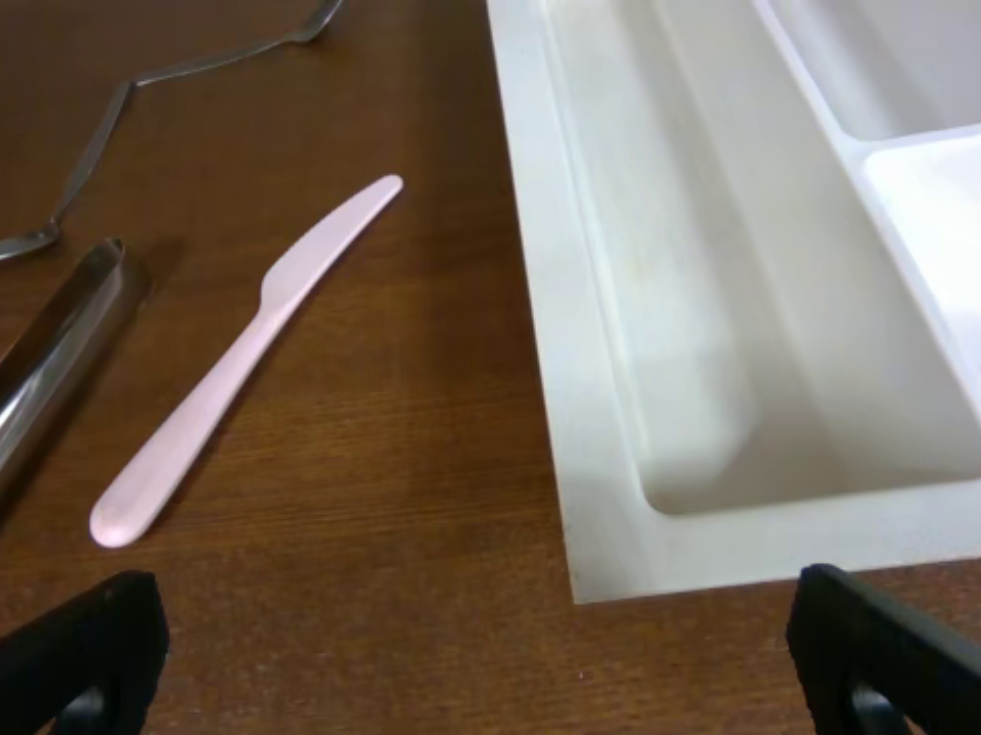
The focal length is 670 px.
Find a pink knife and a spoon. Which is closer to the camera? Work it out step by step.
Pink knife: at (123, 513), depth ≈ 21.5 cm
Spoon: at (15, 246), depth ≈ 29.6 cm
Depths: 21.5 < 29.6
Answer: pink knife
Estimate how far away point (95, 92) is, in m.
0.358
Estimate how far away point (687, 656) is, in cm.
17.2
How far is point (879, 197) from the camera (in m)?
0.179
